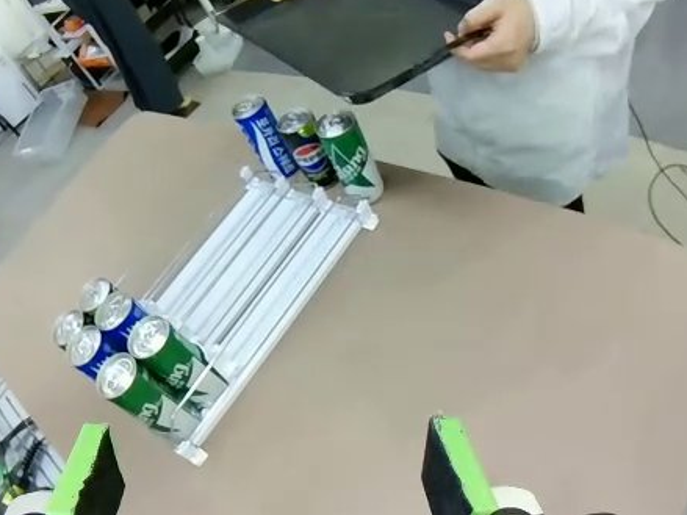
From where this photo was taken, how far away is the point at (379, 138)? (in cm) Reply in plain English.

The depth of the point at (379, 138) is 219.3 centimeters.

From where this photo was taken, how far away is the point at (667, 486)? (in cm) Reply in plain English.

The depth of the point at (667, 486) is 43.5 centimeters.

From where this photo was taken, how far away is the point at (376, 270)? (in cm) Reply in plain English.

The depth of the point at (376, 270) is 69.4 centimeters.

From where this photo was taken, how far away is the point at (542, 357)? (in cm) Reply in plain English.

The depth of the point at (542, 357) is 55.7 centimeters.

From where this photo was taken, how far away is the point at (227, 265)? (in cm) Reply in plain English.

The depth of the point at (227, 265) is 77.6 centimeters.

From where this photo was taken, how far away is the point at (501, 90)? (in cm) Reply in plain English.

The depth of the point at (501, 90) is 72.9 centimeters.

